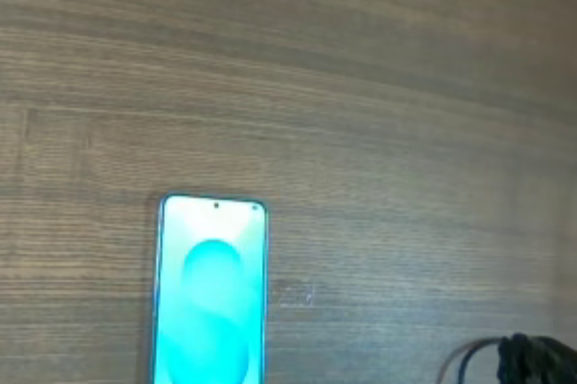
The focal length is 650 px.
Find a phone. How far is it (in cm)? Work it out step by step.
Position in the image: (213, 231)
Edge pixels: (155, 323), (264, 327)
Apparent size = √((264 - 155)² + (327 - 323)²) = 109 px
Actual size ≈ 6.7 cm
Depth = focal length × actual size / apparent size = 650 × 6.7 / 109 = 40.0 cm
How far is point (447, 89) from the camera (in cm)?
49.8
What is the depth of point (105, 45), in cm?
39.0
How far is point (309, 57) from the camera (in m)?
0.450
